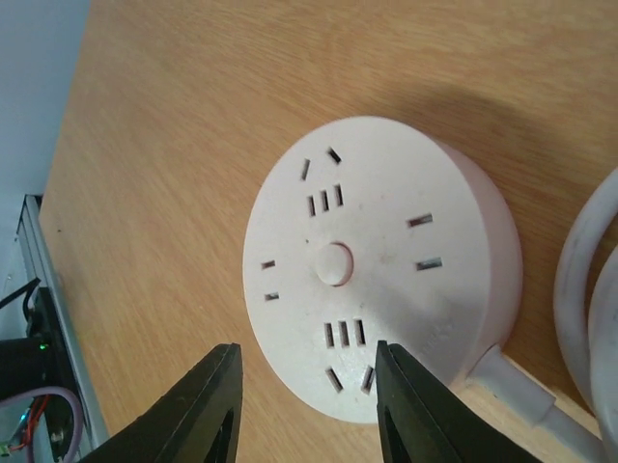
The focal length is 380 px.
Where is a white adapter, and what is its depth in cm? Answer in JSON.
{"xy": [382, 235], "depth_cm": 11.5}
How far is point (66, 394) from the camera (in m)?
0.357
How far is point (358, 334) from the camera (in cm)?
11.9
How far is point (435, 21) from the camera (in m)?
0.141
